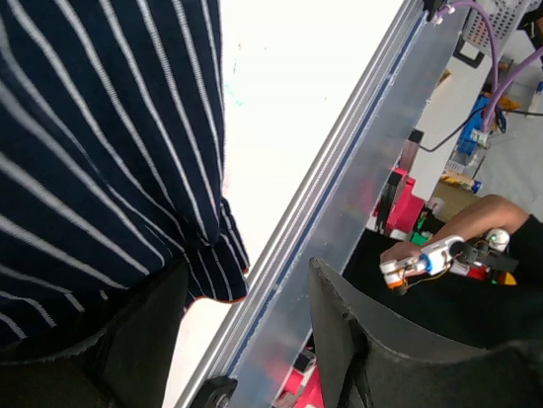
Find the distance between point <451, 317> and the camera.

86.0 cm.

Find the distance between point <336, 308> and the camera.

9.7 cm.

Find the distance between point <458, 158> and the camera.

314.6 cm.

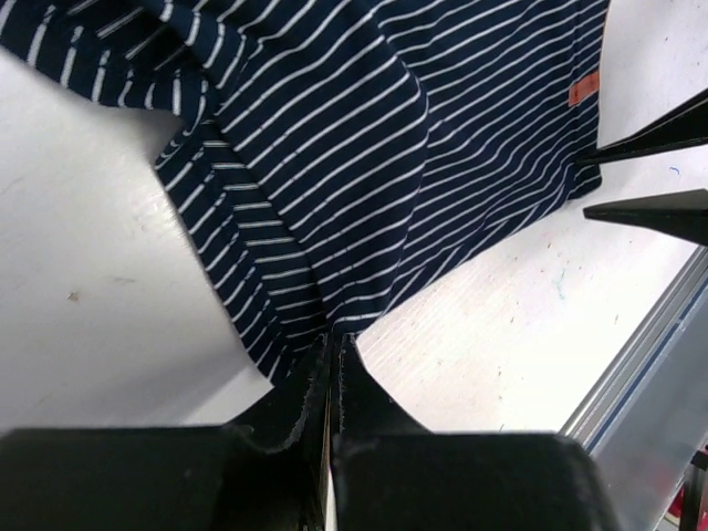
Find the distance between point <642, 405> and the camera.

47.4 cm.

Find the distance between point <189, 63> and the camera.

11.4 cm.

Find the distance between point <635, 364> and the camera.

42.3 cm.

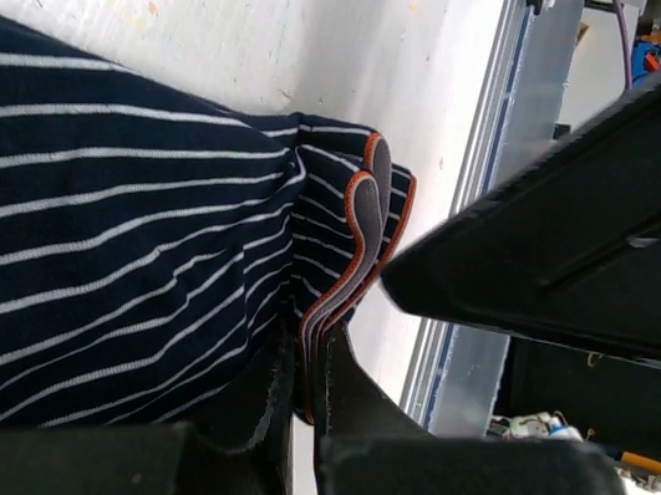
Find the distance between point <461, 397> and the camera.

48.3 cm.

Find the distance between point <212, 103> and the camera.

10.9 cm.

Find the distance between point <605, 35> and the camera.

293.8 cm.

